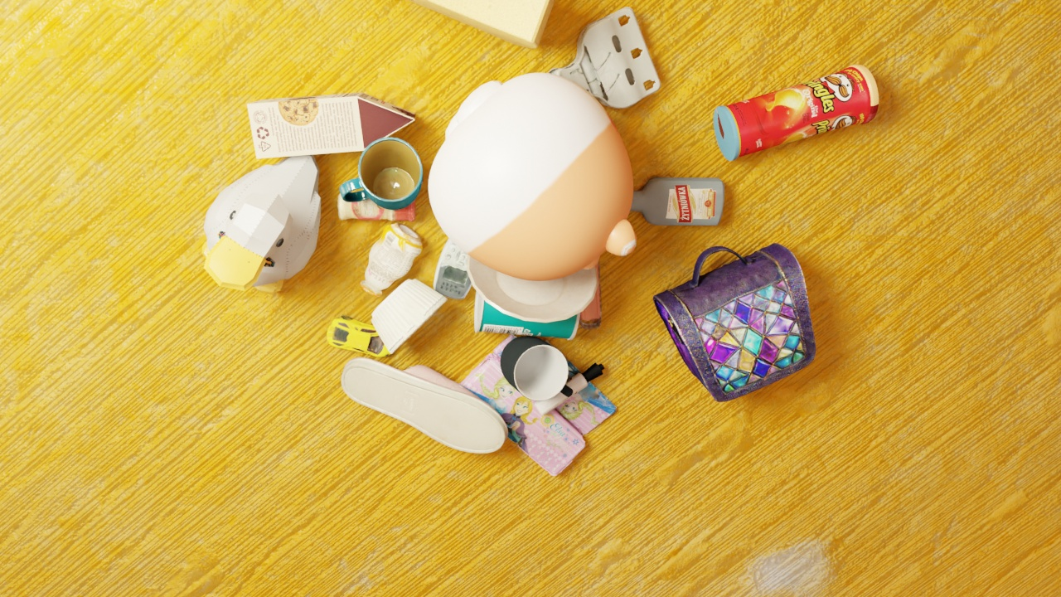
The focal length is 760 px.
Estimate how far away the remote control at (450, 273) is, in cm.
114.0
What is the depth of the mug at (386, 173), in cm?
102.2
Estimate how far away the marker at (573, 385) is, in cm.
121.2
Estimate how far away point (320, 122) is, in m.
0.988
